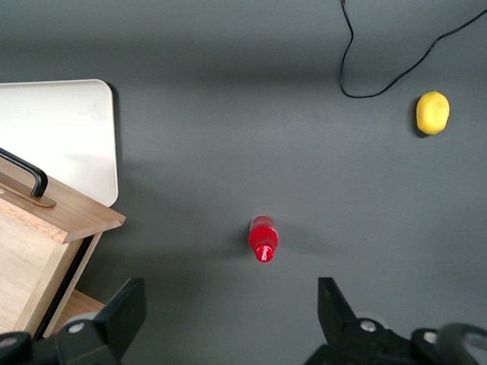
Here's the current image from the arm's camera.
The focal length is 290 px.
In order to align with the red bottle at (262, 235), should the arm translate left or right?
(a) right
(b) left
-> (a) right
How far forward is the black handle at (41, 178), measured from the fingertips along where the gripper points?
(a) 0.206 m
(b) 0.973 m
(c) 0.580 m
(d) 0.346 m
-> (a) 0.206 m
Still short of the red bottle at (262, 235) after the jaws advance 0.2 m straight ahead?
(a) Yes
(b) No
-> (a) Yes
From the wrist camera view, is the black handle at (41, 178) on the gripper's left side?
(a) Yes
(b) No
-> (a) Yes
In the wrist image, what vertical offset does the black handle at (41, 178) have from the end effector's pointing axis?
(a) 0.032 m down
(b) 0.032 m up
-> (b) 0.032 m up
